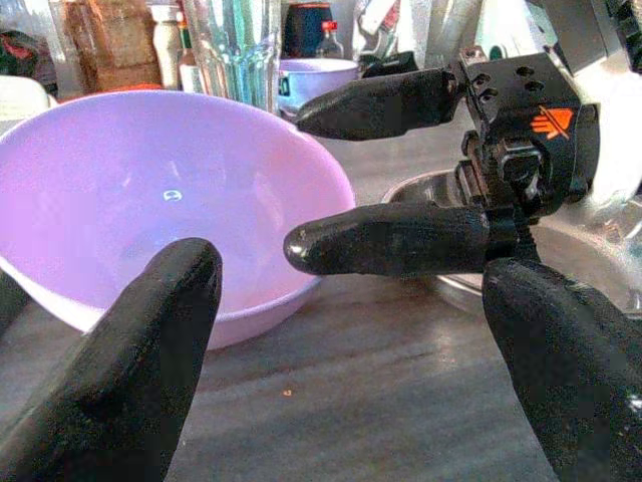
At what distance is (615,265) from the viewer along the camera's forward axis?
0.717ft

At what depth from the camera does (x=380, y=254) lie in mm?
137

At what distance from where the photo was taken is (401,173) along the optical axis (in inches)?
14.30

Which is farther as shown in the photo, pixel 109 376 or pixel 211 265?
pixel 211 265

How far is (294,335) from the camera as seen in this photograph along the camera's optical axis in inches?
7.27

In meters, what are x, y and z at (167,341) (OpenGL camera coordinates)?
(-0.027, -0.017, -0.068)

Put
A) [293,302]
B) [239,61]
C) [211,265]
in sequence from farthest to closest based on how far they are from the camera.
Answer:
[239,61] → [293,302] → [211,265]

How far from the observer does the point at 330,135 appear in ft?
0.661

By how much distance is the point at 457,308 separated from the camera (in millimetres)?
201

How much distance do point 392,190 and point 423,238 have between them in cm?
12.7

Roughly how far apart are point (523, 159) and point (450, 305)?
92mm

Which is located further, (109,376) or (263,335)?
(263,335)

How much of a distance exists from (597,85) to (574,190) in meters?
0.035

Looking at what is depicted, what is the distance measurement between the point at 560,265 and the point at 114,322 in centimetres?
22.6

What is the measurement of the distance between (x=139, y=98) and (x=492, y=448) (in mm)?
207

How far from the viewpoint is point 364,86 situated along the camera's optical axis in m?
0.189

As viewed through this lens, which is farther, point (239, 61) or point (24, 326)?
point (239, 61)

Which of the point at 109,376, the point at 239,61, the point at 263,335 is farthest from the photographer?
the point at 239,61

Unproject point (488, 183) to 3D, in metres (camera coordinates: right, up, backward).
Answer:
(0.061, 0.021, -0.151)

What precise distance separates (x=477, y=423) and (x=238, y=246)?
0.460 ft

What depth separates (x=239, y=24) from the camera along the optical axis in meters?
0.322

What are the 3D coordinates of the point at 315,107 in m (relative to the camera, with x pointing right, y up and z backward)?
(-0.005, 0.064, -0.195)

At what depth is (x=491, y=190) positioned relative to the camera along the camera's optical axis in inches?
5.87
